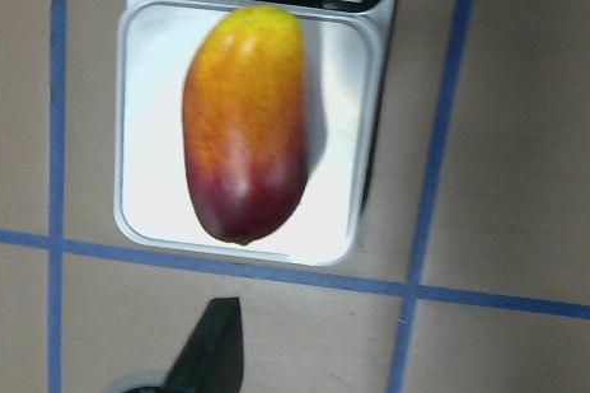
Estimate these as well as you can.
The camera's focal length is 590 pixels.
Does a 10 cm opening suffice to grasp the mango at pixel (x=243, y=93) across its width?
yep
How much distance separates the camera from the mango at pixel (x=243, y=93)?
Depth: 27.3 cm.
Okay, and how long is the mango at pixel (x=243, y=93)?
Somewhere around 11.4 cm.
